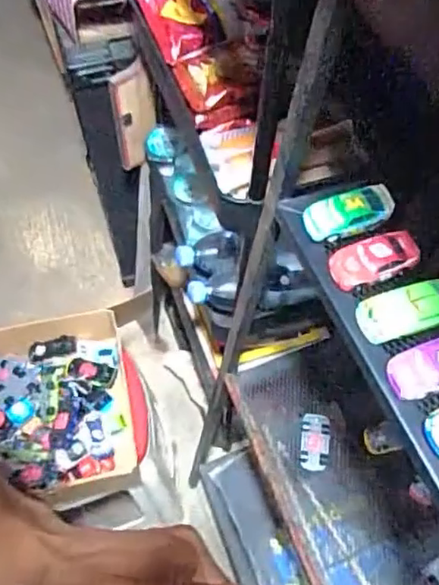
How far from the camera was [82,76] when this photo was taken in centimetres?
103.1

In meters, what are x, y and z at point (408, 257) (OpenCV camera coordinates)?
(0.154, -0.029, 0.485)

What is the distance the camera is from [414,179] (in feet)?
2.225

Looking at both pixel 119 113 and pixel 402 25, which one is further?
pixel 119 113

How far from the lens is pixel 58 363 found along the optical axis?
103.2cm

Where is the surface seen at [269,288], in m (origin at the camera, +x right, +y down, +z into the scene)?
(0.080, -0.007, 0.962)

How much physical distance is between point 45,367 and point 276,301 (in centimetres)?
39.9

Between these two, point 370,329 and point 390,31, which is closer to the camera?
point 370,329

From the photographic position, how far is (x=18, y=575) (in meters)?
0.270

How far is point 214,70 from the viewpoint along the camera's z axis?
0.720 metres

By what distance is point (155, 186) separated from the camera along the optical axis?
1.083 m

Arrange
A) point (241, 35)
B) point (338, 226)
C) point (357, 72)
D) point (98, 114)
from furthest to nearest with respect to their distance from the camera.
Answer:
point (98, 114), point (241, 35), point (357, 72), point (338, 226)

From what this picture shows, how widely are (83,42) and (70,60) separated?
4.6cm

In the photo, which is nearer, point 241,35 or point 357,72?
point 357,72

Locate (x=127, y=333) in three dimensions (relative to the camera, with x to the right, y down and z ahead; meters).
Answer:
(-0.233, 0.102, 1.568)

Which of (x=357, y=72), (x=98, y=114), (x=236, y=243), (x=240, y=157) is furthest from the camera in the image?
(x=98, y=114)

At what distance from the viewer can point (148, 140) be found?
103.9cm

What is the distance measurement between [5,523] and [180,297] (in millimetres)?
995

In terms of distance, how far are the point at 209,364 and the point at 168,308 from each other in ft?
1.431

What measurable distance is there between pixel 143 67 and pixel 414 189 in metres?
0.510

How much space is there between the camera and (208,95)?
714 millimetres

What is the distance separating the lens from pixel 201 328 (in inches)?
48.62

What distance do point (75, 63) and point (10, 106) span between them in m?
1.174
